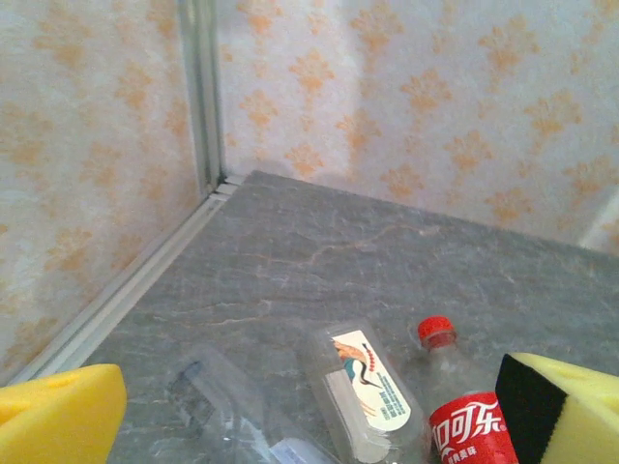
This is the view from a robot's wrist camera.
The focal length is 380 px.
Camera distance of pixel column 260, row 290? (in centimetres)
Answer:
40.4 cm
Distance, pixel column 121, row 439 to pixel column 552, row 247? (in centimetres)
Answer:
52.6 cm
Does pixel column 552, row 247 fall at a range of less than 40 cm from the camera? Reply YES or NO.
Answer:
NO
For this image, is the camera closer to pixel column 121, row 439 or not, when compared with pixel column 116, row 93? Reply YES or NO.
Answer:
YES
